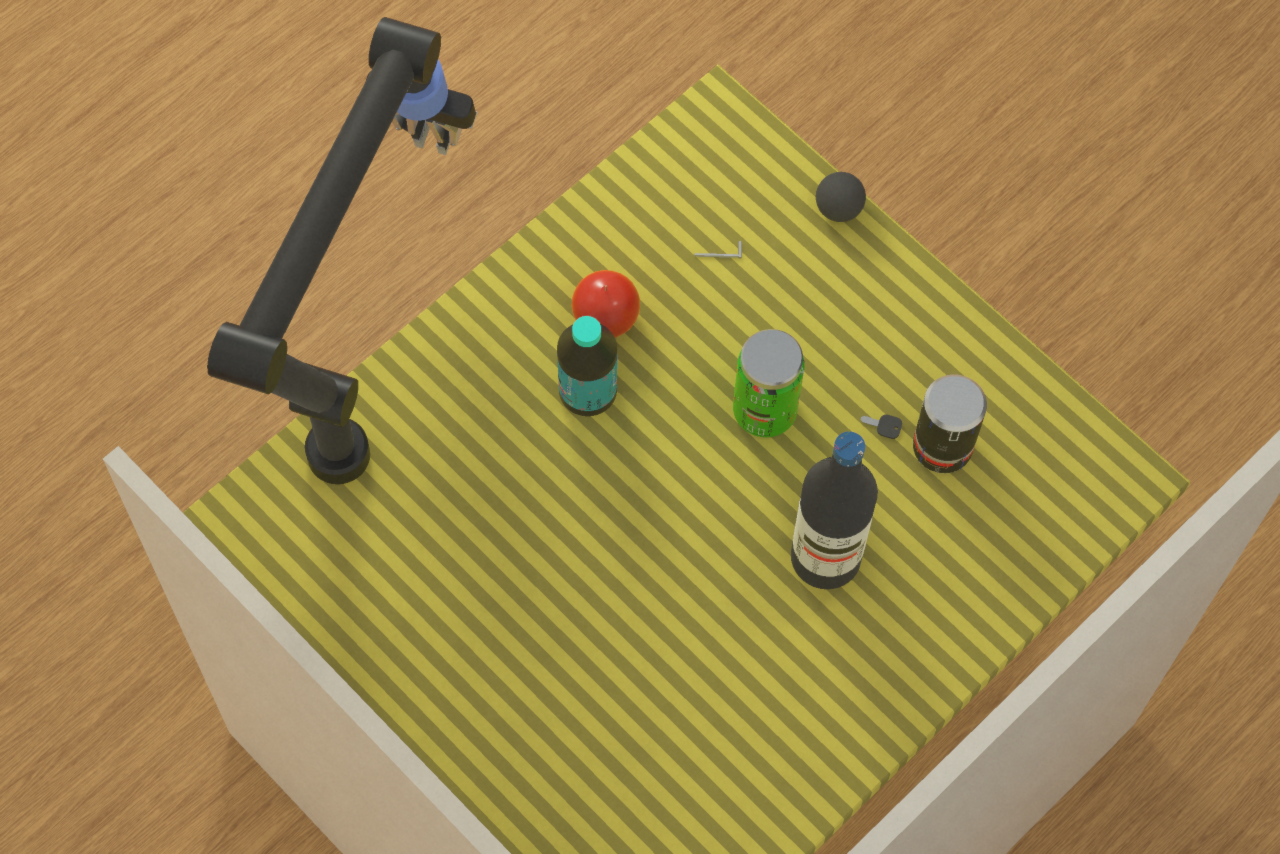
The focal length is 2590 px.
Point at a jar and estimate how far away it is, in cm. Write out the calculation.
Position in the image: (768, 383)
Edge pixels: (736, 378), (800, 387)
Apparent size = √((800 − 736)² + (387 − 378)²) = 65 px
Actual size ≈ 6.8 cm
Distance = focal length × actual size / apparent size = 2590 × 6.8 / 65 = 271.0 cm
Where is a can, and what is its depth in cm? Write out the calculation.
Position in the image: (949, 423)
Edge pixels: (920, 414), (978, 433)
Apparent size = √((978 − 920)² + (433 − 414)²) = 61 px
Actual size ≈ 6.4 cm
Distance = focal length × actual size / apparent size = 2590 × 6.4 / 61 = 271.7 cm
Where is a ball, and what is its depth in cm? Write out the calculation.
Position in the image: (840, 196)
Edge pixels: (816, 197), (865, 197)
Apparent size = 865 − 816 = 49 px
Actual size ≈ 5.5 cm
Distance = focal length × actual size / apparent size = 2590 × 5.5 / 49 = 290.7 cm
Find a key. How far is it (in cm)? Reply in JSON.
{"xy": [885, 425], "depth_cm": 283.4}
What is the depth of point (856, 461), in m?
2.50
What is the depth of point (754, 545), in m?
2.78
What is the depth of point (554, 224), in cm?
293.3
